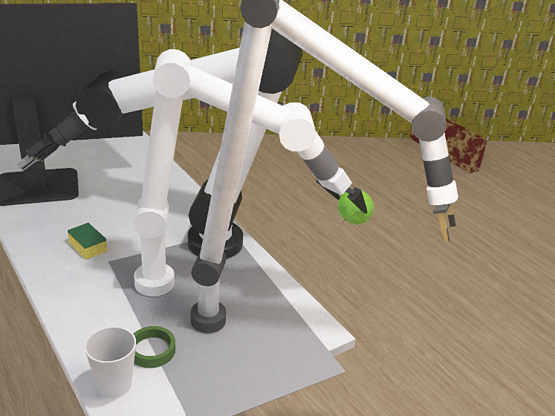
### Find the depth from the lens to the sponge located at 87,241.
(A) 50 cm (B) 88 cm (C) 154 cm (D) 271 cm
(C)

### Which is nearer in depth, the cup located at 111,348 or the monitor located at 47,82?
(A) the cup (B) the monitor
(A)

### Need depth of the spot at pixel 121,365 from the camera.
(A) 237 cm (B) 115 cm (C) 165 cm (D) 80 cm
(B)

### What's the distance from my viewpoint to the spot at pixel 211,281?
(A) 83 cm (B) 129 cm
(B)

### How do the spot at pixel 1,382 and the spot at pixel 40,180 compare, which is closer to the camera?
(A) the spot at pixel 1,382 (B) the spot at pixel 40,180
(B)

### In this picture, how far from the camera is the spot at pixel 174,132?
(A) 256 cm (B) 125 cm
(B)

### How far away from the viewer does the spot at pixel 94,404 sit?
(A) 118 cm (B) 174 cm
(A)

